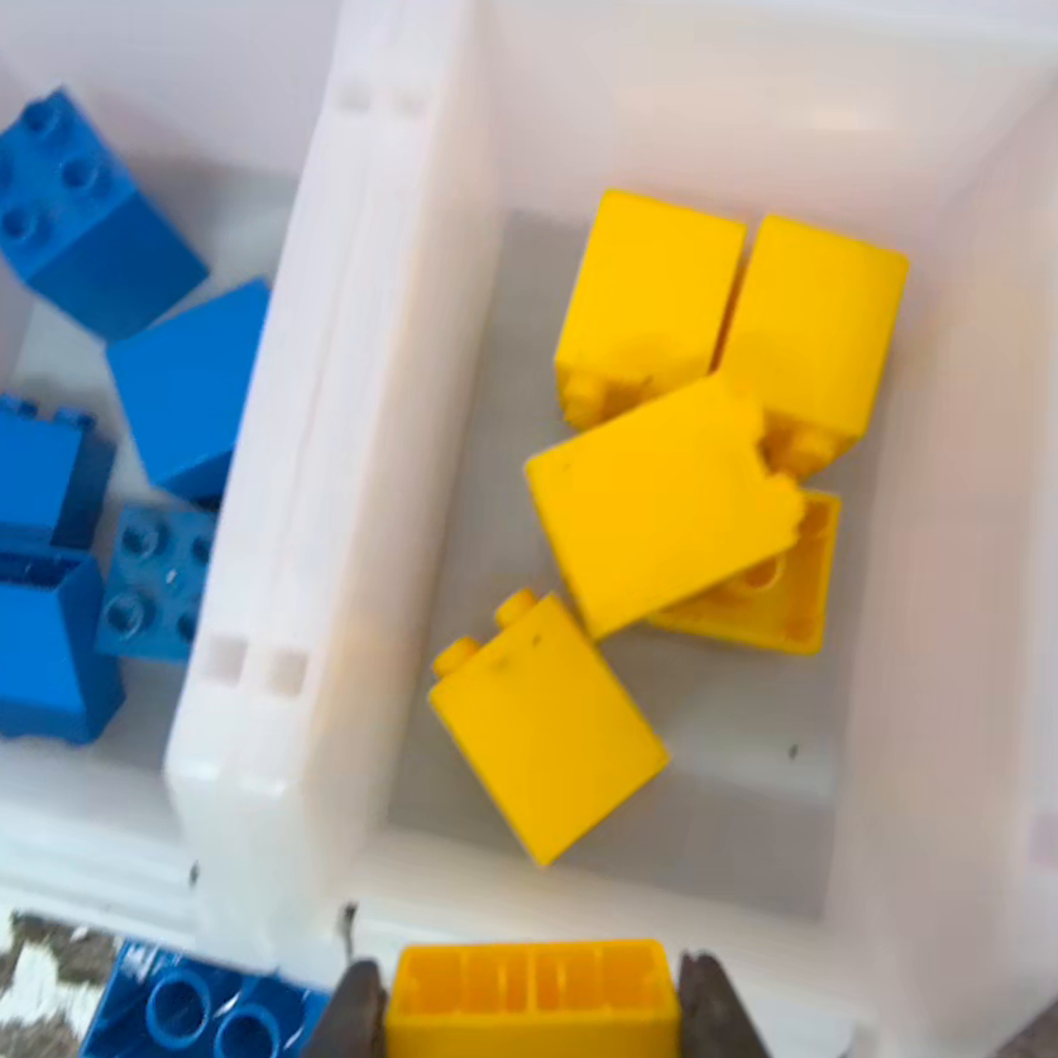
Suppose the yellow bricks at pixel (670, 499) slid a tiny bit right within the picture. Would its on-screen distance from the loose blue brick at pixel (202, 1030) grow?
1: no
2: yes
2
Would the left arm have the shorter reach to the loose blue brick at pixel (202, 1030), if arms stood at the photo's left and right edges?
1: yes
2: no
1
